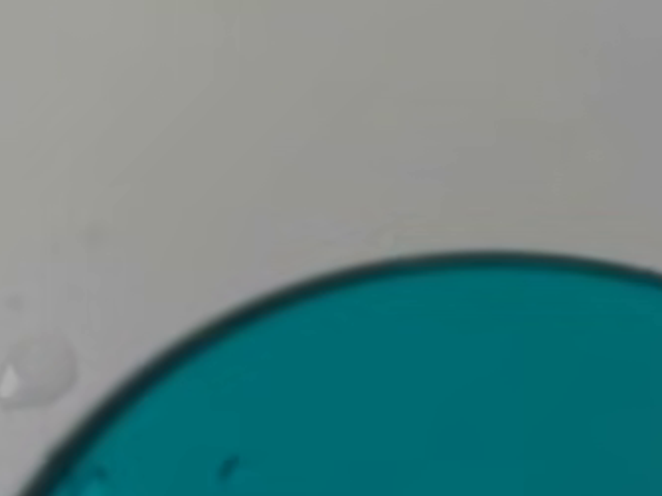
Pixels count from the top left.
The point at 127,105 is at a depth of 0.23 m.
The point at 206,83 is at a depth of 0.23 m.
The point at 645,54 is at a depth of 0.23 m.
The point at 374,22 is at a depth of 0.24 m.
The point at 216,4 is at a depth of 0.25 m.
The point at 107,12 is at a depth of 0.25 m.
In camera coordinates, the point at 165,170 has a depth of 0.22 m.
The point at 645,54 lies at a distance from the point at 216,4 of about 0.09 m.
